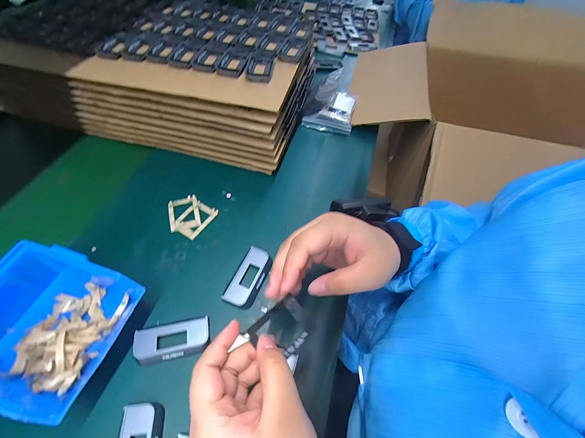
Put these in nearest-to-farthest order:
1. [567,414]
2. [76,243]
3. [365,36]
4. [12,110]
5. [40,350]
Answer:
[567,414], [40,350], [76,243], [12,110], [365,36]

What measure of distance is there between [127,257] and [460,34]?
2.960ft

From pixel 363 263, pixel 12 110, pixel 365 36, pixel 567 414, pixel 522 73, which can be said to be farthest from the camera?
pixel 365 36

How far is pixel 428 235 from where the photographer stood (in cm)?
29.7

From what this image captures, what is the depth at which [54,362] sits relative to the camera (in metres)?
0.260

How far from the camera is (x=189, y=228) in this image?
373mm

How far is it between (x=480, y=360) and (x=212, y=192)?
36.1cm

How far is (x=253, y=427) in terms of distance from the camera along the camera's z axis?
169mm

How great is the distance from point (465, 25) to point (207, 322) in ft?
2.932

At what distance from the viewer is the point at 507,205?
10.87 inches

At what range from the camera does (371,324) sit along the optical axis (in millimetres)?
354

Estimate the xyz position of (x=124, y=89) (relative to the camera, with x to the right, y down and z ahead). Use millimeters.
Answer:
(-239, -185, 389)

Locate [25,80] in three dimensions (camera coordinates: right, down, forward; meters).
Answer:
(-0.401, -0.209, 0.410)

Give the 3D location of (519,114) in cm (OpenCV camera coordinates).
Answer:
(57.0, -26.3, 68.4)

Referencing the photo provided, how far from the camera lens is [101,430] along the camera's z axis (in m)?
0.250

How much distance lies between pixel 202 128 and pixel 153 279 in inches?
8.73

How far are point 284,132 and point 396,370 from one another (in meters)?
0.353

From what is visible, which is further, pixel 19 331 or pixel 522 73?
pixel 522 73

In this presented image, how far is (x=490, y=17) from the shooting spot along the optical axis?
683 millimetres

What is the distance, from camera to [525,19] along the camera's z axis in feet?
2.242

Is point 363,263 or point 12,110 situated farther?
point 12,110

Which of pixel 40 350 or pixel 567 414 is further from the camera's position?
pixel 40 350

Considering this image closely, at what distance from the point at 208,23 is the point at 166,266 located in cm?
44.2
